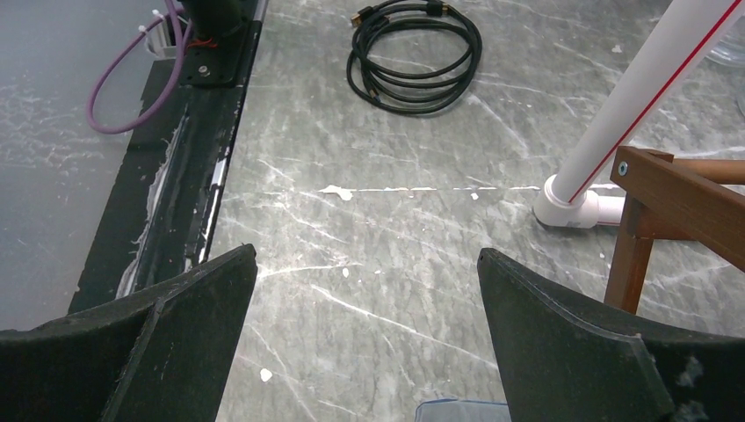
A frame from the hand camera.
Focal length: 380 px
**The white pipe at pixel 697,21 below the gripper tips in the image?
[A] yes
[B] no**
B

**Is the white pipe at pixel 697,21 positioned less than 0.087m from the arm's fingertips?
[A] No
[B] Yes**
A

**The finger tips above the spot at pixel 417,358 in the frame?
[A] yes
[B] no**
A

